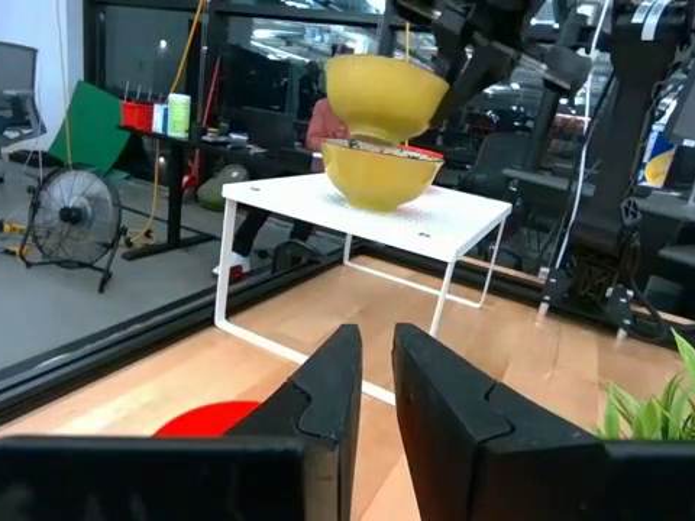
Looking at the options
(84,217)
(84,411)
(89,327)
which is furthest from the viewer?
(84,217)

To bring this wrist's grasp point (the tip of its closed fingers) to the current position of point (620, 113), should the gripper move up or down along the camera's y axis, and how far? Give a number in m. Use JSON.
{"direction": "up", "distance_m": 0.207}

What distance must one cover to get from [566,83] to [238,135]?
2.73 m

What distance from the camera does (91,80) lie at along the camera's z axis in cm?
429.5

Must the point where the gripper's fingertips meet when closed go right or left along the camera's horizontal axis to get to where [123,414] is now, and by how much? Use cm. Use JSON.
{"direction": "left", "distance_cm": 17.9}

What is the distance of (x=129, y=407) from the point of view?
360mm

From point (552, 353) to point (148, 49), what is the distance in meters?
4.32

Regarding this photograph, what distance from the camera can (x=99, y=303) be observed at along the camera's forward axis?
2350mm

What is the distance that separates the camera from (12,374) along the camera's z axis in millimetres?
354

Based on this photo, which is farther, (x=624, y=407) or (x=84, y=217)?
(x=84, y=217)

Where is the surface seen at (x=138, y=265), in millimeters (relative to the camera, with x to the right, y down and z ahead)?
(-1310, 32, 2875)

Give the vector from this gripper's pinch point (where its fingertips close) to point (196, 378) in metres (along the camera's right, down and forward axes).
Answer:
(-0.142, 0.085, 0.302)

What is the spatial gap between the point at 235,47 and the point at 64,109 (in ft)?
6.93

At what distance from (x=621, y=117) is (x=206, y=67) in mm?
3121

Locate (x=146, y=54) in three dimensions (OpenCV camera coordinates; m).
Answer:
(-1.721, -1.766, 3.942)

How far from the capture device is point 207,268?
3.05 metres

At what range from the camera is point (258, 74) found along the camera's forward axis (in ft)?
11.50

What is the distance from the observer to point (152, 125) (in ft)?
8.62

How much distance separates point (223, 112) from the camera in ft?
10.34

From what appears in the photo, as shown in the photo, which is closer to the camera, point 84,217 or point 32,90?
point 84,217

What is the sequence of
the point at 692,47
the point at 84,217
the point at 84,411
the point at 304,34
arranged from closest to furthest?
the point at 84,411, the point at 692,47, the point at 84,217, the point at 304,34

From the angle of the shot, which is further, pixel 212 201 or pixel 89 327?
pixel 212 201

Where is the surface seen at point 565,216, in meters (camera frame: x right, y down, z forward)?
(0.530, -0.107, 1.159)

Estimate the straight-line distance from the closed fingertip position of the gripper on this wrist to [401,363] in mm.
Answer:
16

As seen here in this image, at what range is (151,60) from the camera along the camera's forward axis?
12.936 ft

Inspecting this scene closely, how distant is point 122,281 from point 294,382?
2.87m

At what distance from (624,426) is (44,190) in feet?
9.85
